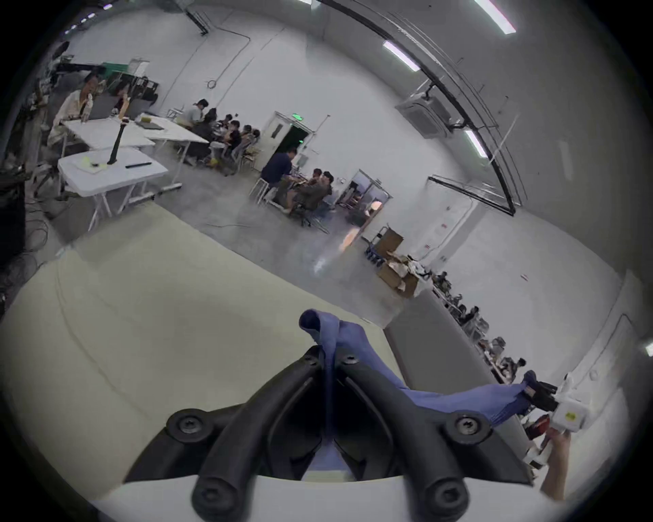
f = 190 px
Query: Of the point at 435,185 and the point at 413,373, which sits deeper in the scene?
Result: The point at 435,185 is further away.
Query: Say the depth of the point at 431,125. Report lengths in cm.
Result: 277 cm or so.
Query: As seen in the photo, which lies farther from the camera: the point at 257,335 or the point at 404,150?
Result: I think the point at 404,150.
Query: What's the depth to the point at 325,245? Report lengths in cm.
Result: Close to 414 cm.
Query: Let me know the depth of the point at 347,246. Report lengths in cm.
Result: 524 cm or so.
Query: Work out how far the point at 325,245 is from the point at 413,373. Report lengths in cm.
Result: The distance is about 332 cm.
